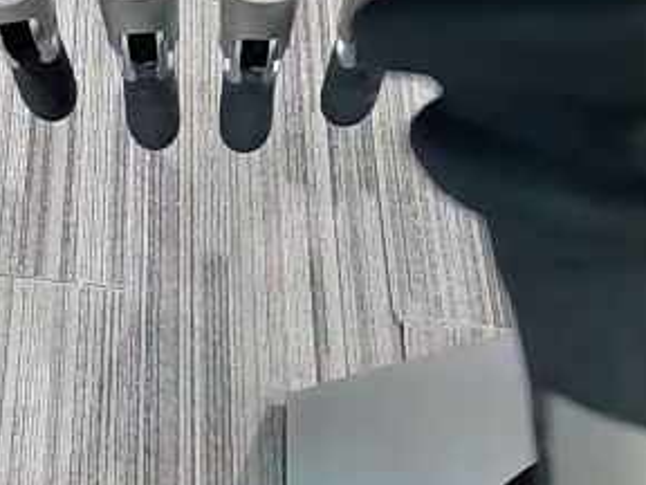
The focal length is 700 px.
does the camera sit more than 40 cm from point (48, 470)
(yes/no) Answer: Yes.
Depth to point (521, 102), please. (in centimeters) Answer: 7.0 cm.
Which is closer to where the photo was taken from, point (279, 452) or point (465, 25)? Answer: Point (465, 25).
how far away is point (117, 443) from the camera in this shot
(in centimeters) Answer: 56.8 cm.
Any idea how far point (521, 102) is from point (173, 102) in centimeters? Answer: 13.0 cm.
What's the depth of point (517, 245) in this frame in centimeters? Answer: 8.0 cm.
Quick one: depth of point (173, 102) in centimeters? Answer: 18.4 cm.
